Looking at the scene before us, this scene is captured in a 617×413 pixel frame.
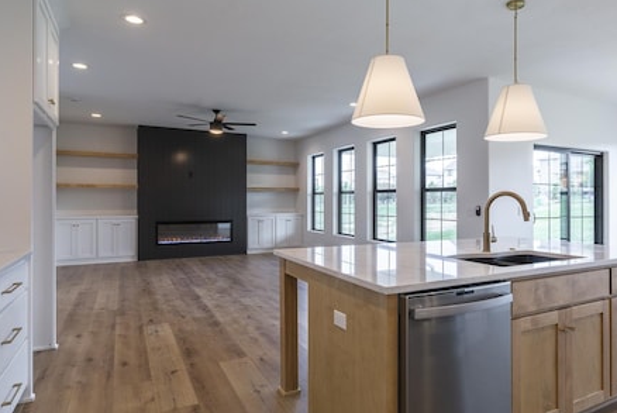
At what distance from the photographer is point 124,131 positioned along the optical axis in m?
8.61

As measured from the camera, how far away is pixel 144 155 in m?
8.27

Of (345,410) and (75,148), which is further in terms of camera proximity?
(75,148)

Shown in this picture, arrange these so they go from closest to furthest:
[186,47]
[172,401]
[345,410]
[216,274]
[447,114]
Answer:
[345,410]
[172,401]
[186,47]
[447,114]
[216,274]

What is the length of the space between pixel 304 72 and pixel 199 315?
9.32ft

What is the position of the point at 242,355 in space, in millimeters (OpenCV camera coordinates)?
(-484, 1141, 3274)

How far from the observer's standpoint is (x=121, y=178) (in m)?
8.62

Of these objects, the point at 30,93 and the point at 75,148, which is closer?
the point at 30,93

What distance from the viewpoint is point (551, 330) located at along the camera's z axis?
1912 millimetres

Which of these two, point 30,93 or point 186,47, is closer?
point 30,93

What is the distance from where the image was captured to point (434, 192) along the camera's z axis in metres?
5.68

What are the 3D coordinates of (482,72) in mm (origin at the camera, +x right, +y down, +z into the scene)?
(1917, -1466, 4426)

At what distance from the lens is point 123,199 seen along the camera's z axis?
8669mm

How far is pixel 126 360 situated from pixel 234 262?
469 centimetres

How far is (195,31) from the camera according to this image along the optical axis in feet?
12.0

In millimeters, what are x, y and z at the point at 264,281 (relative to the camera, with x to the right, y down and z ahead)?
(-609, 1075, 6128)

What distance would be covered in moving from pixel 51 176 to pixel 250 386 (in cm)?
224

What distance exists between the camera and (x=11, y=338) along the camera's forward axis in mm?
2302

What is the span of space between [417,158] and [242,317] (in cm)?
324

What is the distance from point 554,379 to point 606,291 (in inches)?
23.2

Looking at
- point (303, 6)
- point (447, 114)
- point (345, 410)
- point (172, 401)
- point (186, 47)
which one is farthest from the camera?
point (447, 114)

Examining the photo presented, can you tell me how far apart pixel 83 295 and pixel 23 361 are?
314cm

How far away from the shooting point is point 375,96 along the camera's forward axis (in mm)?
2199
